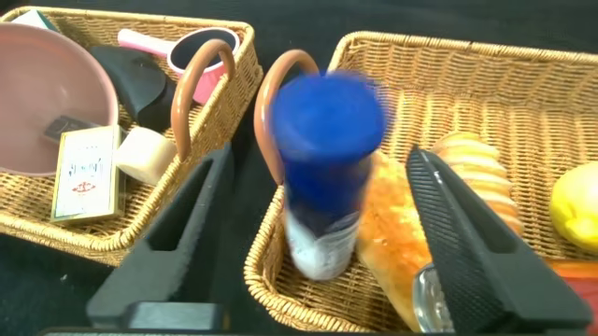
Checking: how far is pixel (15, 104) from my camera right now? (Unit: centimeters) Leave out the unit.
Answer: 34
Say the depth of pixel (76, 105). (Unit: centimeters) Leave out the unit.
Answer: 36
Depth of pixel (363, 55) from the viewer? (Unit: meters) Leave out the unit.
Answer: 0.36
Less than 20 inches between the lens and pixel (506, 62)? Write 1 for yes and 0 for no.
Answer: 1
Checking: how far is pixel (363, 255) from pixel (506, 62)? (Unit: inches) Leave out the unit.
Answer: 10
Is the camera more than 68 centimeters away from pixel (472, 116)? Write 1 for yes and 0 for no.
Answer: 0
